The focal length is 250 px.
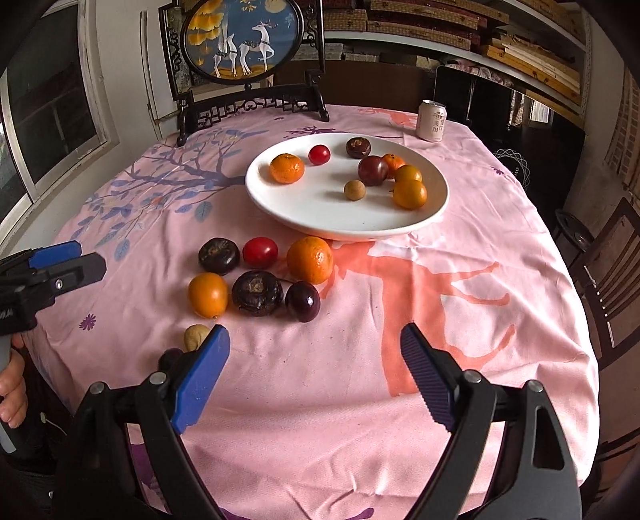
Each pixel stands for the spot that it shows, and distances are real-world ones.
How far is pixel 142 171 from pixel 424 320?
0.601m

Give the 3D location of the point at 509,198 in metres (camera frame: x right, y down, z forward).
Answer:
(0.313, -0.102, 0.300)

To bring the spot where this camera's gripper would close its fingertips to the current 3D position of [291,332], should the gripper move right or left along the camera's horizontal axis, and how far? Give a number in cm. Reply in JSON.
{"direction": "left", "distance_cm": 2.1}

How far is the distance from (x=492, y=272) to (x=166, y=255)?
0.358 meters

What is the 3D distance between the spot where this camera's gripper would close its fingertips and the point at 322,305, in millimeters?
72

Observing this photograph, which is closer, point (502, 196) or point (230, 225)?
point (230, 225)

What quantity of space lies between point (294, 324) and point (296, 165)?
20.2cm

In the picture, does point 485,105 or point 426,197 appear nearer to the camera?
point 426,197

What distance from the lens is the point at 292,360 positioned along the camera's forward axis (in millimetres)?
170

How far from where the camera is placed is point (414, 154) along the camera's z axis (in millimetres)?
328

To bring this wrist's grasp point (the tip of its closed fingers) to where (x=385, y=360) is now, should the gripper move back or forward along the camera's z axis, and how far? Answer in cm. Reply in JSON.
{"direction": "forward", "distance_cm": 3.7}

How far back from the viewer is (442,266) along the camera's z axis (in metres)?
0.222

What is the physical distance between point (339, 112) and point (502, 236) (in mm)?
551

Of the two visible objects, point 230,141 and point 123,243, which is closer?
point 123,243

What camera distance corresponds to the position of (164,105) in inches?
43.66

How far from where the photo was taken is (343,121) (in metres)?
0.540

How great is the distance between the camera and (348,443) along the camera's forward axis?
0.401 feet

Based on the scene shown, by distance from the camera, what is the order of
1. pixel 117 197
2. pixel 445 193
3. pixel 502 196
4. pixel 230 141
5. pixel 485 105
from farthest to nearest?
1. pixel 485 105
2. pixel 230 141
3. pixel 117 197
4. pixel 502 196
5. pixel 445 193

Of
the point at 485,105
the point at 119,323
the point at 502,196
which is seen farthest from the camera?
the point at 485,105

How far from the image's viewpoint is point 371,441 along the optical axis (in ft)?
0.400

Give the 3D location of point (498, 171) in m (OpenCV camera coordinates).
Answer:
(0.348, -0.173, 0.354)

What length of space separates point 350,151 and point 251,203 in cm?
17.7

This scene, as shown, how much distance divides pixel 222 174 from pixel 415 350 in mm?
372

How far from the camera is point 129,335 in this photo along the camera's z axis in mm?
174

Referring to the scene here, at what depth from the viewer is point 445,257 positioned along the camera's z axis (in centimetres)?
22.9

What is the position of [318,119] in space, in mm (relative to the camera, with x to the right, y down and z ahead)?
(4, -363, 555)

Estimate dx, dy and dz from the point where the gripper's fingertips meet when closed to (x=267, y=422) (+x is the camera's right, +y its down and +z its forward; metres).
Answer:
(-0.033, 0.068, 0.004)
